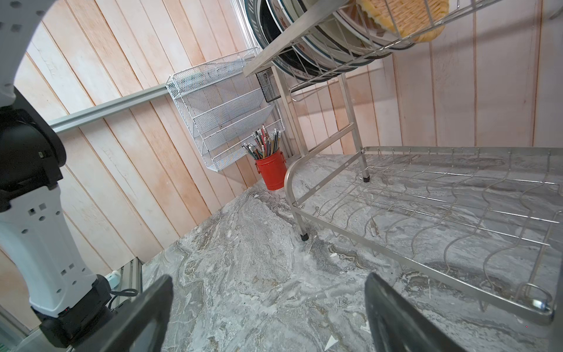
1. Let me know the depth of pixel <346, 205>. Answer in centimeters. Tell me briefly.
Looks like 46.2 centimeters.
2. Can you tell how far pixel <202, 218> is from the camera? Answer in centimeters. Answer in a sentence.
Pixel <202, 218> sits about 77.7 centimeters away.
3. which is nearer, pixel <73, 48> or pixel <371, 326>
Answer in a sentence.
Pixel <371, 326> is closer to the camera.
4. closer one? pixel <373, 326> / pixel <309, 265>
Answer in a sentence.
The nearer one is pixel <373, 326>.
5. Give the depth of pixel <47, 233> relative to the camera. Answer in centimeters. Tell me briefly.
About 25.0 centimeters.
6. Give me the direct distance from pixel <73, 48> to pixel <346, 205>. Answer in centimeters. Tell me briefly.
About 83.9 centimeters.
